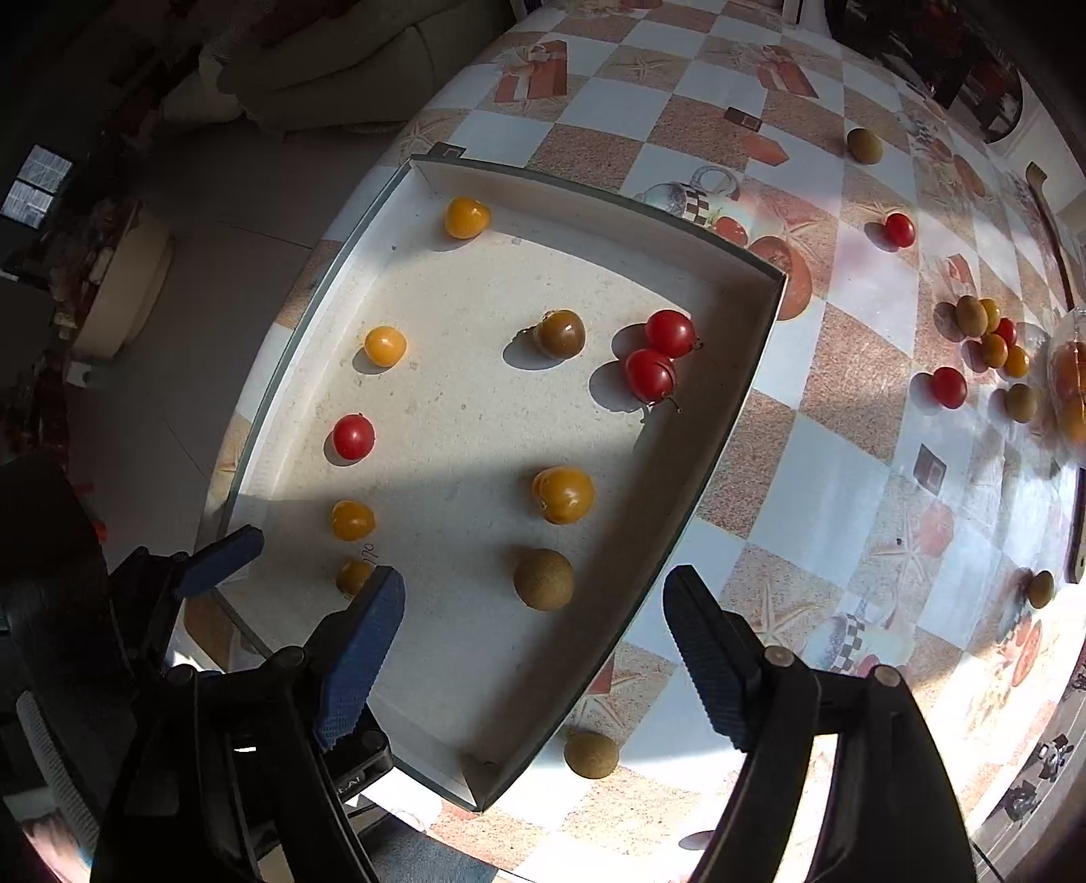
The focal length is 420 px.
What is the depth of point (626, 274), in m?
0.188
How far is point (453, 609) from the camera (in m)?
0.193
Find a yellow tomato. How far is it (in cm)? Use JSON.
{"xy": [465, 216], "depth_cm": 18.9}
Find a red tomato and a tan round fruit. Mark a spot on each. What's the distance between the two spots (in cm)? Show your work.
Red tomato: at (352, 437), depth ~ 19.0 cm
Tan round fruit: at (544, 574), depth ~ 16.4 cm
Offset across the image ~ 10.9 cm
Depth offset = 19.0 - 16.4 = 2.6 cm
Total distance = sqrt(offset across the image**2 + depth offset**2) = sqrt(10.9**2 + 2.6**2) = 11.2 cm
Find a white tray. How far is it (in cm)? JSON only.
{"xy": [480, 676], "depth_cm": 18.9}
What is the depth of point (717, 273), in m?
0.170
